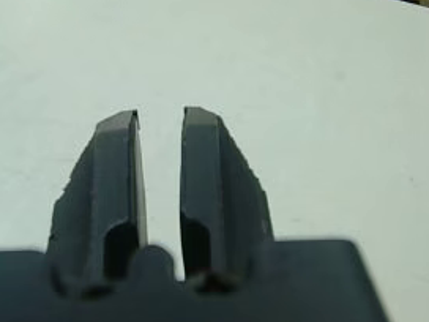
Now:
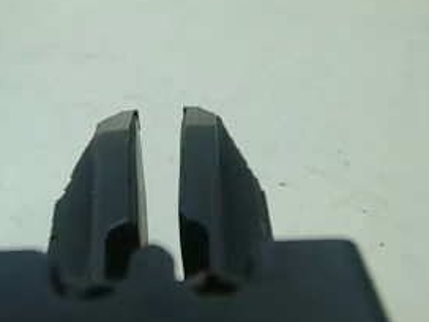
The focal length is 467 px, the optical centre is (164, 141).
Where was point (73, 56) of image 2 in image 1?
[11, 122]
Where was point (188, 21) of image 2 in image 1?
[123, 80]
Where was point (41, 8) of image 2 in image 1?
out of view
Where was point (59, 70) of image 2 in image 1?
out of view
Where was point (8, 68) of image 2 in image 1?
out of view
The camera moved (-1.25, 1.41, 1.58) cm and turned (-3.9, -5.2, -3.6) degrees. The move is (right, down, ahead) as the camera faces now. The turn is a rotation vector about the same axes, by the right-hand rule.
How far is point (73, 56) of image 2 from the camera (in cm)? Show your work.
Match in image 1: (11, 122)
Lens distortion: small
With the camera's turn undone = (11, 122) rotated by (3.9, 5.2, 3.6) degrees = (58, 83)
Parallax in y = 83 - 56 = 27 px
Pixels from centre = 83 - 141 = -58 px
Depth = (focal length · move down - pixels from centre · move ahead) / parallax = (467 · 1.41 - (-58) · 1.58) / 27 = (658.47 - (-91.64)) / 27 = 750.11 / 27 = 27.8 cm
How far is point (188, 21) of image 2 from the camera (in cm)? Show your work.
Match in image 1: (123, 80)
Lens distortion: small
With the camera's turn undone = (123, 80) rotated by (3.9, 5.2, 3.6) degrees = (170, 46)
Parallax in y = 46 - 21 = 25 px
Pixels from centre = 46 - 141 = -95 px
Depth = (focal length · move down - pixels from centre · move ahead) / parallax = (467 · 1.41 - (-95) · 1.58) / 25 = (658.47 - (-150.1)) / 25 = 808.57 / 25 = 32.3 cm
